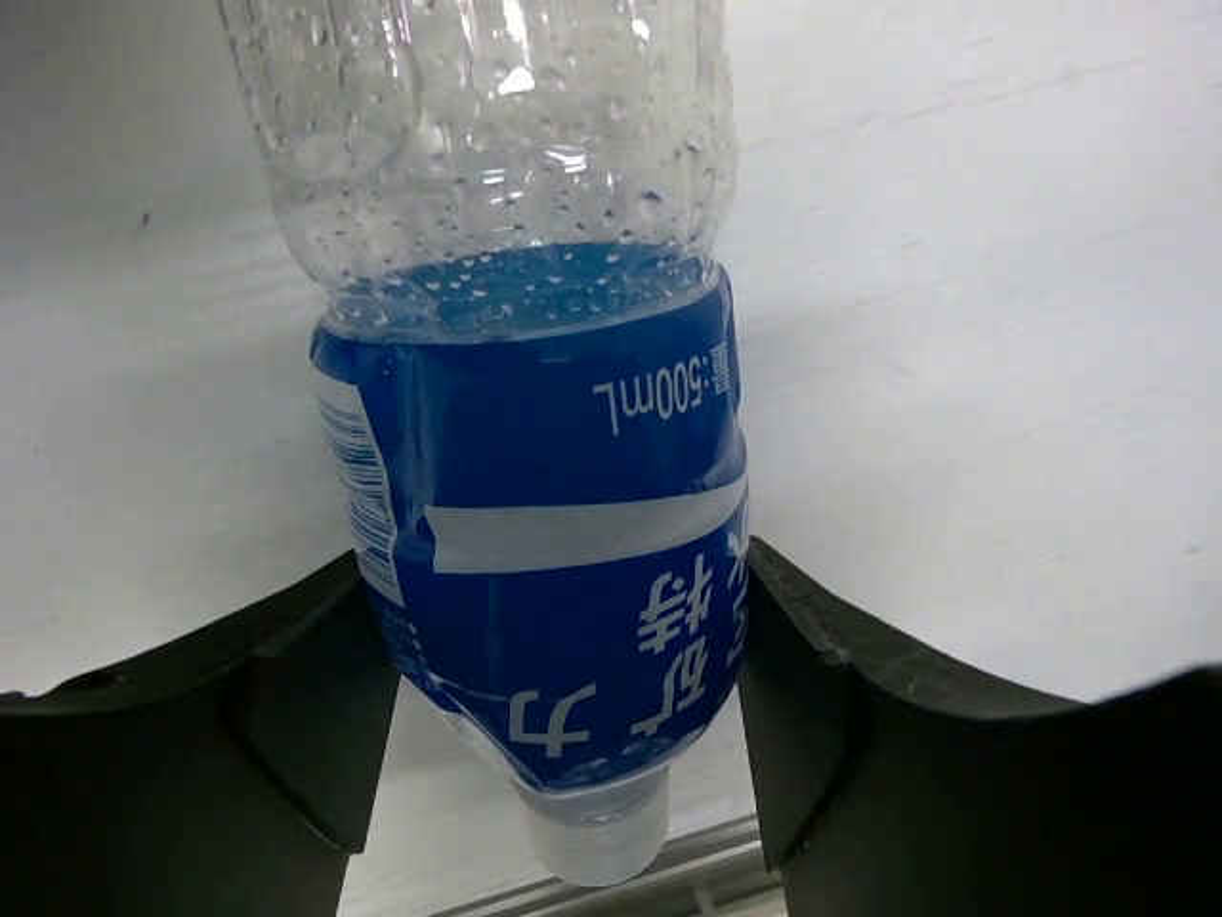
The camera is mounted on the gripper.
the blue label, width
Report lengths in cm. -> 5.7 cm
